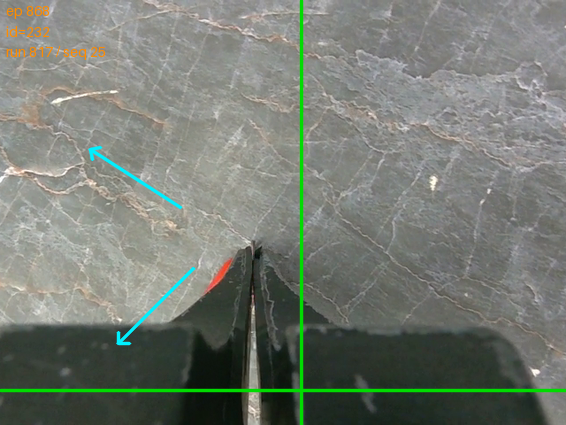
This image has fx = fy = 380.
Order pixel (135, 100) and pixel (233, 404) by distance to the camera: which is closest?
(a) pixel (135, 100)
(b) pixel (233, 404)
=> b
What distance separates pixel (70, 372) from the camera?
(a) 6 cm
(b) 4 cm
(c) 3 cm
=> c
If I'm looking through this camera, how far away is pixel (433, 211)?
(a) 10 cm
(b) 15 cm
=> b
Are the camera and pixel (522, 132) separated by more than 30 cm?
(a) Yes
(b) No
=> b
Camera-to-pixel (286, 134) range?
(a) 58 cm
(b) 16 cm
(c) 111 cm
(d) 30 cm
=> b
